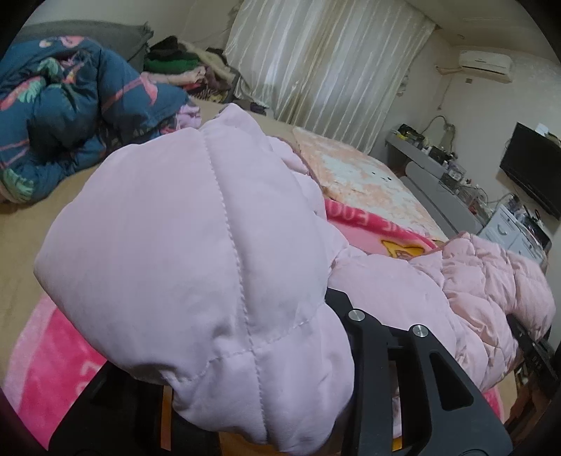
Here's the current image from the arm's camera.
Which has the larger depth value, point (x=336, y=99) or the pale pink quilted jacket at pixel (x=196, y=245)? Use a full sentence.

Measured from the camera, the farther of point (x=336, y=99) and the pale pink quilted jacket at pixel (x=196, y=245) is point (x=336, y=99).

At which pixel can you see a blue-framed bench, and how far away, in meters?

I don't see any blue-framed bench in this image.

